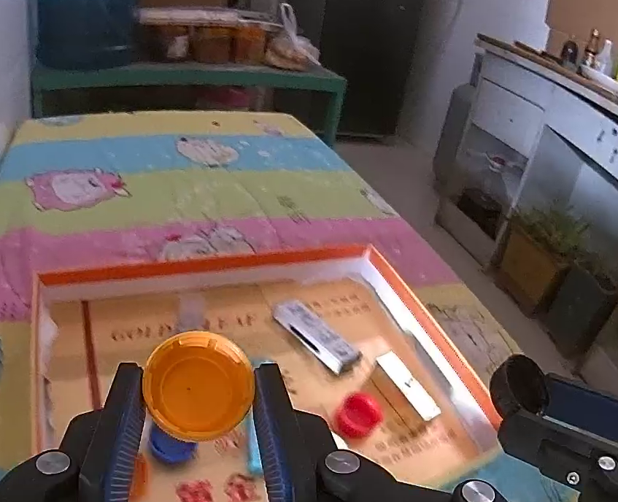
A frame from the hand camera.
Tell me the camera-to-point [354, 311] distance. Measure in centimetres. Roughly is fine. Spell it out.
thirty-nine centimetres
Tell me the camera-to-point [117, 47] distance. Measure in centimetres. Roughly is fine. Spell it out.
ninety-one centimetres
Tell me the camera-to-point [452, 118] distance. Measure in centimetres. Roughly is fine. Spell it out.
one hundred eighty-four centimetres
